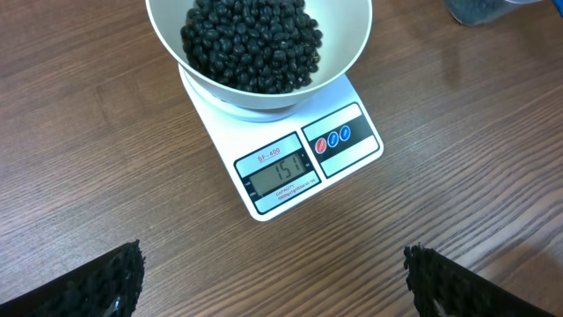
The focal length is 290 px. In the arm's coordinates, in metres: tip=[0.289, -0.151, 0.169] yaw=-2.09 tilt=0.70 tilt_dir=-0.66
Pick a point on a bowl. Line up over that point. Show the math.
Bowl: at (343, 16)
Where the gripper would land: (257, 239)
Offset right in the picture ≈ 0.067 m
Offset up in the picture ≈ 0.193 m
Picture right, in the arm's axes = (cos(yaw), sin(yaw)) = (cos(-2.09), sin(-2.09)) = (-0.496, -0.868)
Picture up, in the arm's axes = (-sin(yaw), cos(yaw)) = (0.868, -0.496)
Move = offset right × picture right + offset up × picture up = 0.067 × (-0.496, -0.868) + 0.193 × (0.868, -0.496) = (0.134, -0.154) m
Target = tip + move = (0.289, -0.151) + (0.134, -0.154) = (0.423, -0.305) m
Length of the move = √(0.134² + (-0.154)²) = 0.204 m
Lined up already (within 0.02 m)? 0.204 ≥ 0.02, so no
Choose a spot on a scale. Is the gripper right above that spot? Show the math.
Scale: at (290, 155)
Where the gripper would land: (257, 239)
Offset right in the picture ≈ 0.028 m
Offset up in the picture ≈ 0.078 m
Picture right, in the arm's axes = (cos(yaw), sin(yaw)) = (cos(-2.09), sin(-2.09)) = (-0.496, -0.868)
Picture up, in the arm's axes = (-sin(yaw), cos(yaw)) = (0.868, -0.496)
Move = offset right × picture right + offset up × picture up = 0.028 × (-0.496, -0.868) + 0.078 × (0.868, -0.496) = (0.054, -0.063) m
Target = tip + move = (0.289, -0.151) + (0.054, -0.063) = (0.343, -0.214) m
Length of the move = √(0.054² + (-0.063)²) = 0.083 m
Lined up (within 0.02 m)? 0.083 ≥ 0.02, so no
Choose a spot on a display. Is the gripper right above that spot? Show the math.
Display: at (282, 172)
Where the gripper would land: (257, 239)
Offset right in the picture ≈ 0.021 m
Offset up in the picture ≈ 0.062 m
Picture right, in the arm's axes = (cos(yaw), sin(yaw)) = (cos(-2.09), sin(-2.09)) = (-0.496, -0.868)
Picture up, in the arm's axes = (-sin(yaw), cos(yaw)) = (0.868, -0.496)
Move = offset right × picture right + offset up × picture up = 0.021 × (-0.496, -0.868) + 0.062 × (0.868, -0.496) = (0.043, -0.049) m
Target = tip + move = (0.289, -0.151) + (0.043, -0.049) = (0.332, -0.200) m
Length of the move = √(0.043² + (-0.049)²) = 0.065 m
Lined up (within 0.02 m)? 0.065 ≥ 0.02, so no
